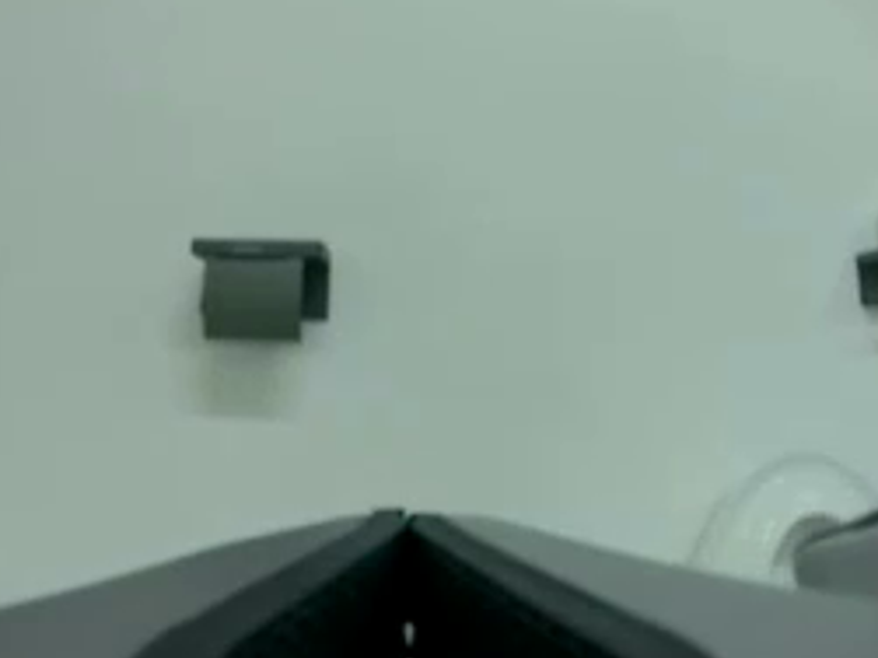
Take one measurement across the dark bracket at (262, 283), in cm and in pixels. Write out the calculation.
Physical span ≈ 13.0 cm
Edge pixels: (262, 239), (262, 341)
Span in pixels = 341 - 239 = 102 px
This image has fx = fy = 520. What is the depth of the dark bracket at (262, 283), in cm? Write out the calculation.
Depth = focal length · physical span / span in pixels = 520 · 13.0 / 102 = 66.3 cm
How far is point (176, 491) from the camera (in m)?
0.698
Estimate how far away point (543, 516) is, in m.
0.720
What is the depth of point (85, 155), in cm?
76.9
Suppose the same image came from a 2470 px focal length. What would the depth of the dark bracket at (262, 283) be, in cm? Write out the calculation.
Depth = focal length · physical span / span in pixels = 2470 · 13.0 / 102 = 314.8 cm
